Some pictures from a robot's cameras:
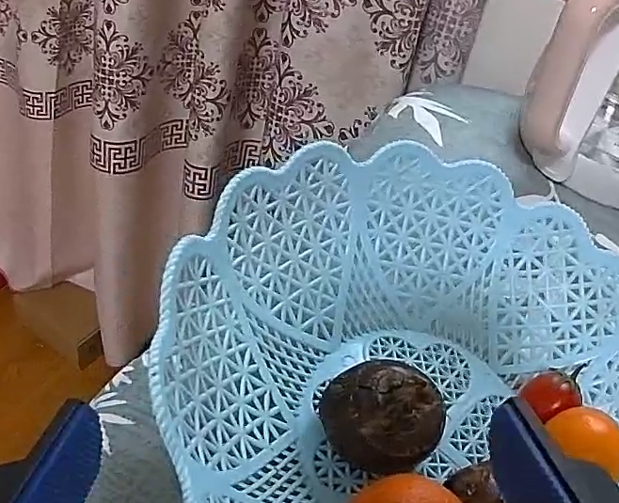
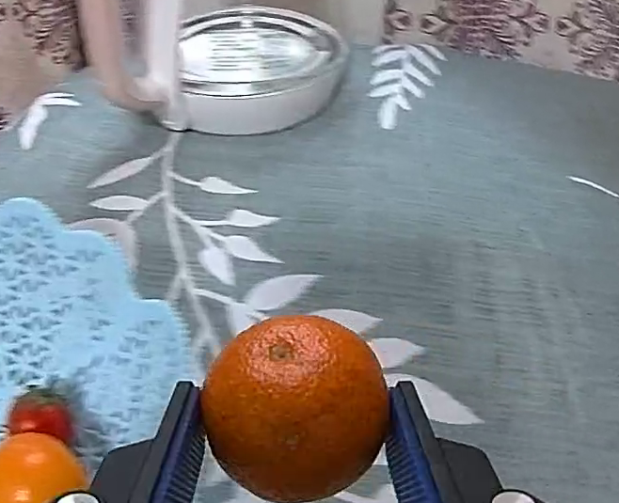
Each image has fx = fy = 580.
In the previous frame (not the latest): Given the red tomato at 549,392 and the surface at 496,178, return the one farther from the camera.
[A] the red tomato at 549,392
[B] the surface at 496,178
B
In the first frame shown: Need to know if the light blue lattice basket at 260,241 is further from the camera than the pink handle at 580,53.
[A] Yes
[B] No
B
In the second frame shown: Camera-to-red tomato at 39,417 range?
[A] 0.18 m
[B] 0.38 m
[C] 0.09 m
A
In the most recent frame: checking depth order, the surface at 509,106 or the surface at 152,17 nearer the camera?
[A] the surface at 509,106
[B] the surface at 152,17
B
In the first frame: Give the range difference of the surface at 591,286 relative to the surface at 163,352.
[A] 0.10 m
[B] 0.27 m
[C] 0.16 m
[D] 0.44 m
A
